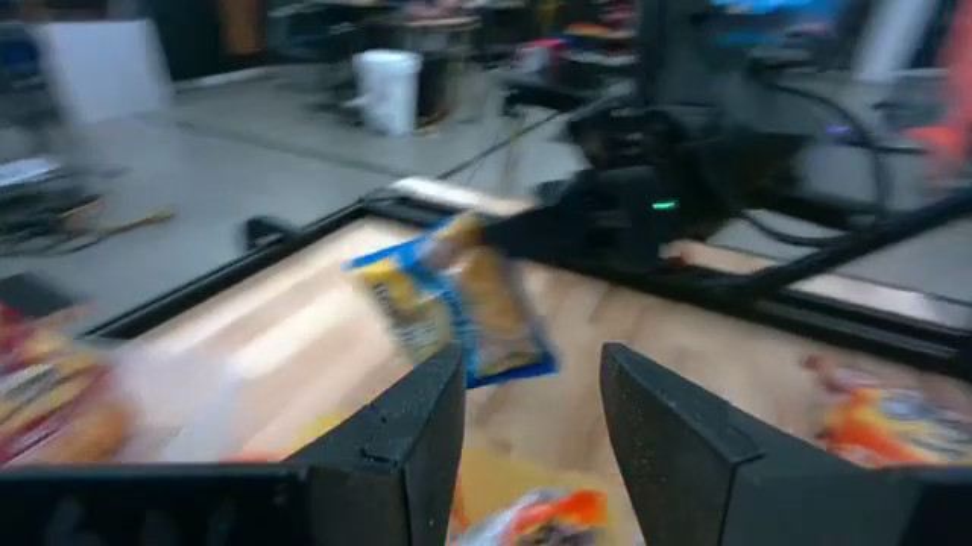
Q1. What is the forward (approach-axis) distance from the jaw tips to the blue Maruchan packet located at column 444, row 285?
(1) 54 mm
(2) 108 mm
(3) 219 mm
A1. (3)

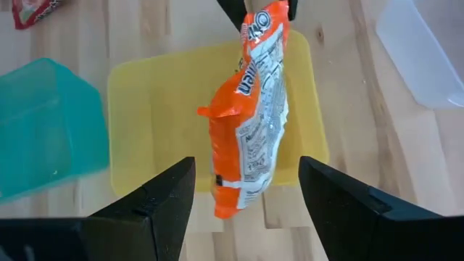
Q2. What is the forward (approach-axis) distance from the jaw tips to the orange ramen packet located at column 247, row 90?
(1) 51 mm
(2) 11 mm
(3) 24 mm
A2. (3)

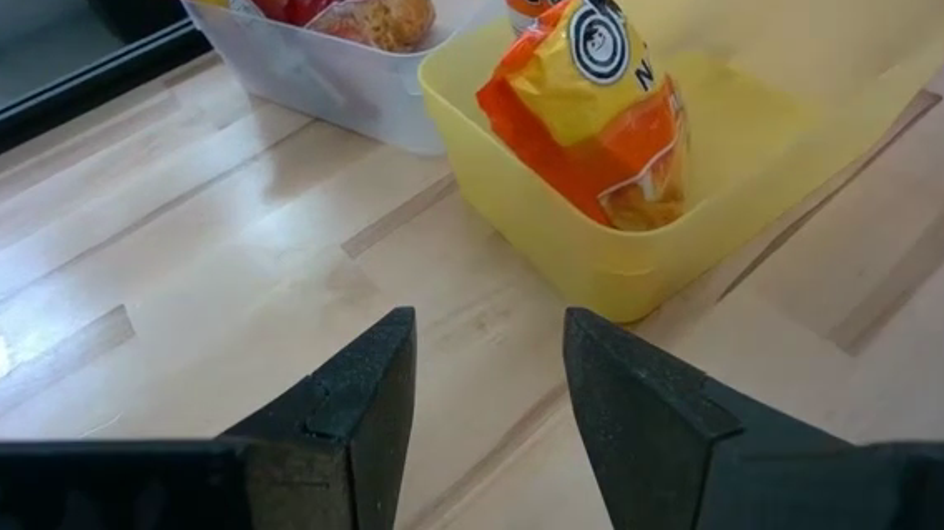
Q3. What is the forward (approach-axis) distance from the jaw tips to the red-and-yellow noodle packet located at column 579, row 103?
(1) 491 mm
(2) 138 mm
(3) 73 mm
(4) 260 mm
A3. (3)

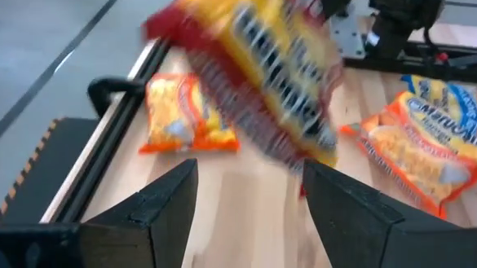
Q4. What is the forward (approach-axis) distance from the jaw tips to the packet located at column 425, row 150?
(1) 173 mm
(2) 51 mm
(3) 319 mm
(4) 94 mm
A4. (1)

